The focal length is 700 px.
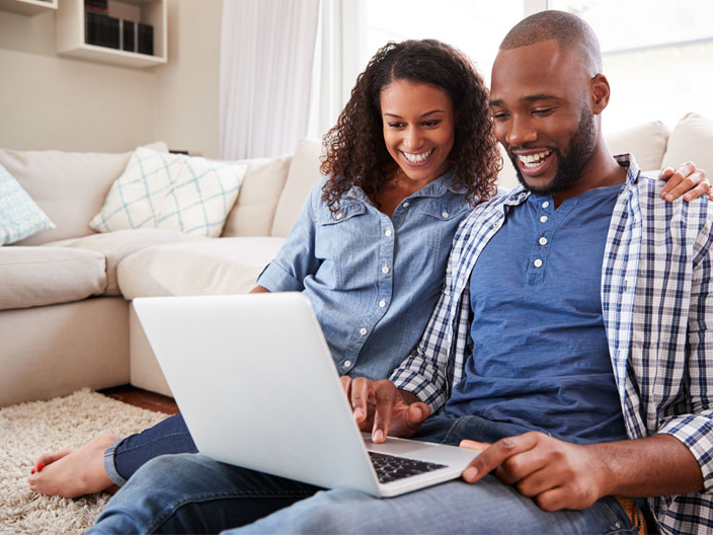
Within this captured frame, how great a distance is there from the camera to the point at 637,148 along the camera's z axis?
5.83 feet

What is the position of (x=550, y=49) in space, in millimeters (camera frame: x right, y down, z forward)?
(291, -328, 1045)

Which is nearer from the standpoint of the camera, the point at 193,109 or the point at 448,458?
the point at 448,458

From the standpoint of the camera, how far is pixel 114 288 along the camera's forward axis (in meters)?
2.38

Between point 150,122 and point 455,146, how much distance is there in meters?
3.35

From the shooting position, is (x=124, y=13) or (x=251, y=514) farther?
(x=124, y=13)

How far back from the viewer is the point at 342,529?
0.64 meters

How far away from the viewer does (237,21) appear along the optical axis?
3658 mm

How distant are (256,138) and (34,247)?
1567mm

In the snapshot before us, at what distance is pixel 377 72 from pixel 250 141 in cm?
233

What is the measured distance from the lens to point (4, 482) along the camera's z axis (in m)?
1.50

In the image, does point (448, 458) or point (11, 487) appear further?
point (11, 487)

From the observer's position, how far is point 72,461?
1.39 meters

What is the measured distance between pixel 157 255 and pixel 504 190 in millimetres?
1316

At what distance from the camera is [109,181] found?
10.1 feet

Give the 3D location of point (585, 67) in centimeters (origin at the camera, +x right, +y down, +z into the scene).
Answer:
(35, -31, 106)

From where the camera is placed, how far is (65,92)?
153 inches

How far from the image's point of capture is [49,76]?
12.5 ft

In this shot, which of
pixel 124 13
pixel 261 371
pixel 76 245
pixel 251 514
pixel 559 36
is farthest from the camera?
pixel 124 13

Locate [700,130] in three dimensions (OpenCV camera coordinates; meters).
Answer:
(0.83, -0.33, 1.66)

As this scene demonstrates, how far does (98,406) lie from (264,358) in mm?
1581

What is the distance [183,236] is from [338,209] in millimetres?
1478

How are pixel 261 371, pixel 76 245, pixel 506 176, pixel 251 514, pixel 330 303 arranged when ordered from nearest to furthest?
pixel 261 371 < pixel 251 514 < pixel 330 303 < pixel 506 176 < pixel 76 245
